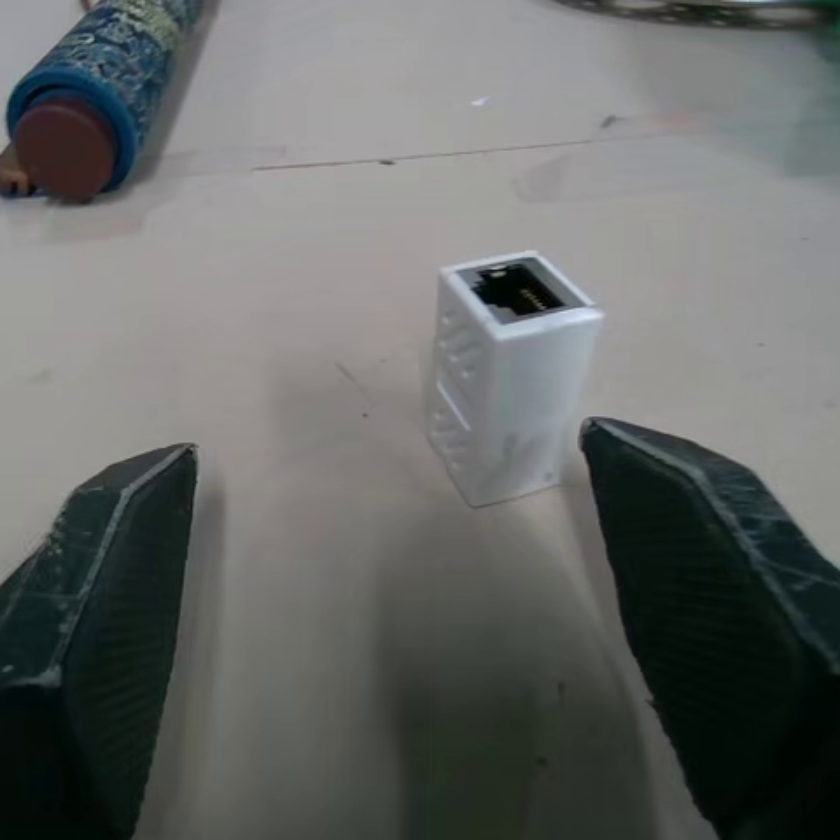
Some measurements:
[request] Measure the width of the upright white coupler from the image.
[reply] about 2.3 cm
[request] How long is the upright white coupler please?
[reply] about 3.9 cm
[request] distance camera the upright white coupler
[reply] about 9.6 cm
